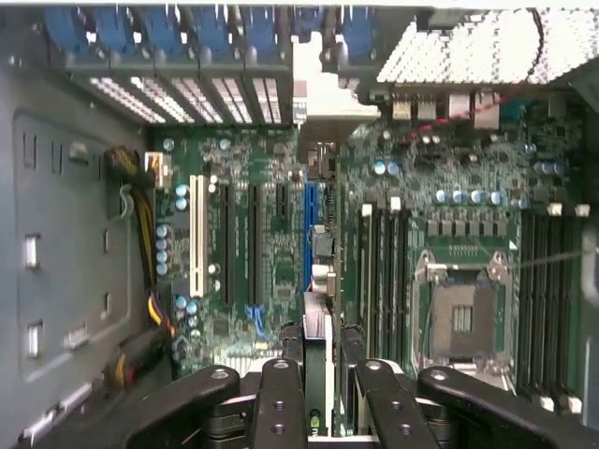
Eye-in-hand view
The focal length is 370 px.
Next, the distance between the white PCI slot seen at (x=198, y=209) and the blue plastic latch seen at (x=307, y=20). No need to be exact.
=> Approx. 148mm
